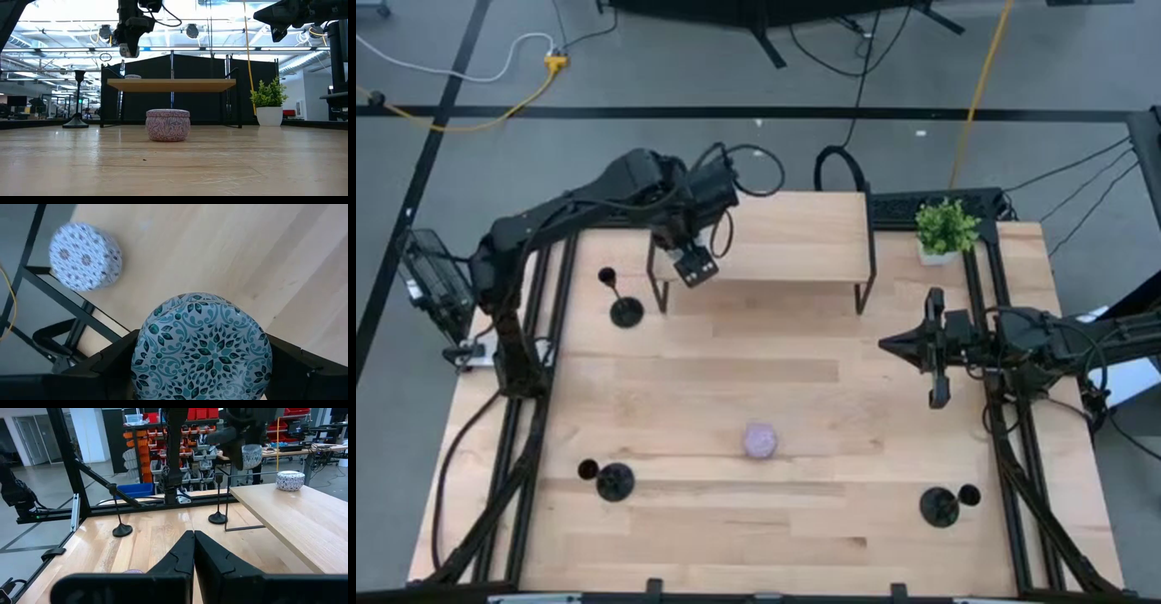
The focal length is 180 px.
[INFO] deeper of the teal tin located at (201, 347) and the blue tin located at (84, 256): the blue tin
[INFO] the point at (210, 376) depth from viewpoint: 0.076 m
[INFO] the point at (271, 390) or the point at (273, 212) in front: the point at (271, 390)
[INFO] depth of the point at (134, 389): 0.078 m
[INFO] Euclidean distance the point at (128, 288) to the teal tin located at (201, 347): 0.139 m
